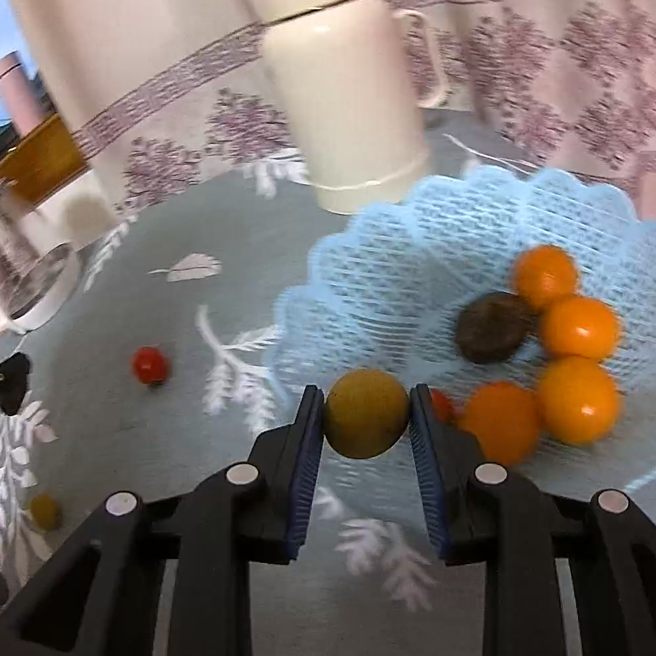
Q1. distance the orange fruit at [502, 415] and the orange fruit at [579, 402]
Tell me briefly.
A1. Around 1.3 inches, point to point.

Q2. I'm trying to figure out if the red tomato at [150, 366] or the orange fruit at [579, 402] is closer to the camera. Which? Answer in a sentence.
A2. I'd say the orange fruit.

